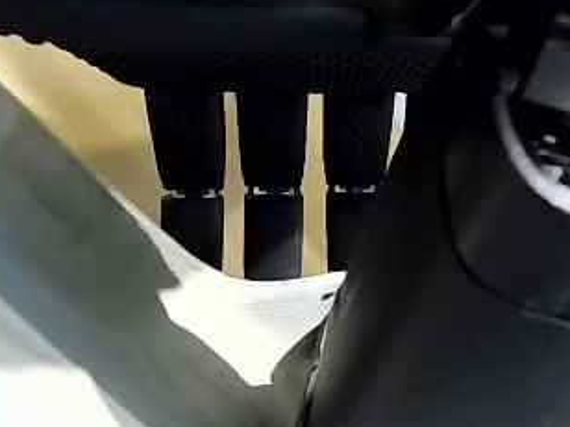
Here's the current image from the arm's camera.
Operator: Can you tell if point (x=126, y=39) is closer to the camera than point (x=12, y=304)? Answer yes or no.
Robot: Yes.
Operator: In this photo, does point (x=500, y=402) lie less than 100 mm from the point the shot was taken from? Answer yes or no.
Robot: Yes.
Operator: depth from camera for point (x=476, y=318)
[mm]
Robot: 60
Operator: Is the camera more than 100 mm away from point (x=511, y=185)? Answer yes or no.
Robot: No.
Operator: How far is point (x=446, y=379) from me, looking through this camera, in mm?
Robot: 66
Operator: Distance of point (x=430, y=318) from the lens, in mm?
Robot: 63
